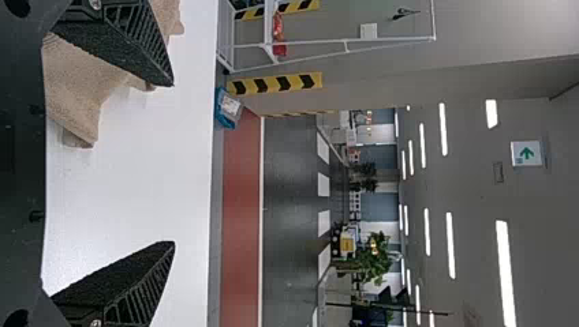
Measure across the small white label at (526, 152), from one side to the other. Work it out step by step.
True span ≈ 21.4 cm
Edges: (526, 142), (527, 165)
Apparent span = √((527 − 526)² + (165 − 142)²) = 23 px
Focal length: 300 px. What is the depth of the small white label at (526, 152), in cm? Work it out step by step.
Depth = focal length × true span / apparent span = 300 × 21.4 / 23 = 279.1 cm
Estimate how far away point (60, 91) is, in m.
0.31
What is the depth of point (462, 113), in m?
5.04
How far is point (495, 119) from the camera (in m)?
3.67
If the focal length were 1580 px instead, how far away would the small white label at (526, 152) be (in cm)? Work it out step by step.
Depth = focal length × true span / apparent span = 1580 × 21.4 / 23 = 1470.1 cm
